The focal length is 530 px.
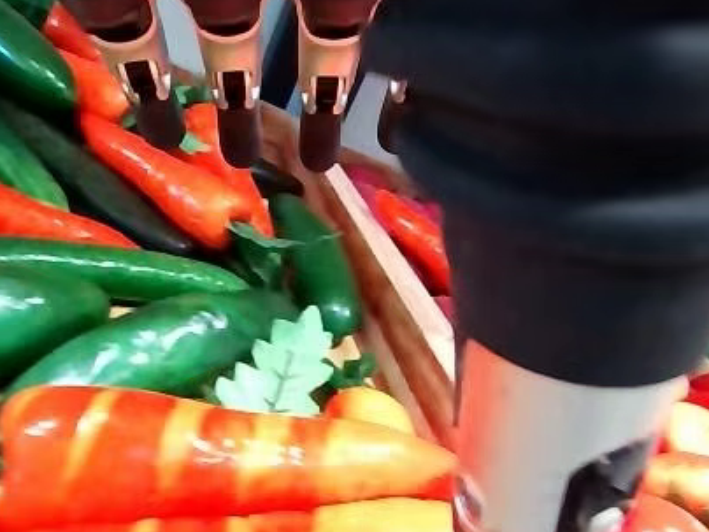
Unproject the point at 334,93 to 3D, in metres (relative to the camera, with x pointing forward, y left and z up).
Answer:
(0.177, 0.007, 0.056)

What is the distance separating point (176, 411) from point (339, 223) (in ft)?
0.887

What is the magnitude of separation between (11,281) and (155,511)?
0.140 m

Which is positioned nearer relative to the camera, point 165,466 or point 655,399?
point 655,399

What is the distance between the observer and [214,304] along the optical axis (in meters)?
0.270

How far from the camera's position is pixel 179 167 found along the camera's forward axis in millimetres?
379

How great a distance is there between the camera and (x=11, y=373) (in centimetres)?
22.5

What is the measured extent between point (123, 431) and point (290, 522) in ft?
0.194

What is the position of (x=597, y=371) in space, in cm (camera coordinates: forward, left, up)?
(7.0, -3.0, -1.3)

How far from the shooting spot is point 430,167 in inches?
2.67

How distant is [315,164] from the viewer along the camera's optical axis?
21.5 centimetres

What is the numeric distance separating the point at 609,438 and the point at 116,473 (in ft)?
0.447

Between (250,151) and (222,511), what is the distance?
0.434 feet

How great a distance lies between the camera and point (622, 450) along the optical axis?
0.079m

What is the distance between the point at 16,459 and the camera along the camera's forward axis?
0.482 feet

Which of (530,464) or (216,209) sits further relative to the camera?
(216,209)

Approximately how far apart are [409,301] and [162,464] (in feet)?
0.731

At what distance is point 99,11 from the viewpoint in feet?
0.357

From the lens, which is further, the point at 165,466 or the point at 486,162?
the point at 165,466

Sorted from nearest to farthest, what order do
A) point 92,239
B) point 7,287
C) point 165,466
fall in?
point 165,466 < point 7,287 < point 92,239

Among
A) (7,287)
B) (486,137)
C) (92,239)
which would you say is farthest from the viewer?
(92,239)

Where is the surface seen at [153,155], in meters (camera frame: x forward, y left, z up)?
(0.378, 0.148, 0.081)

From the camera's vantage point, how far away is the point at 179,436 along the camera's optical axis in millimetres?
162
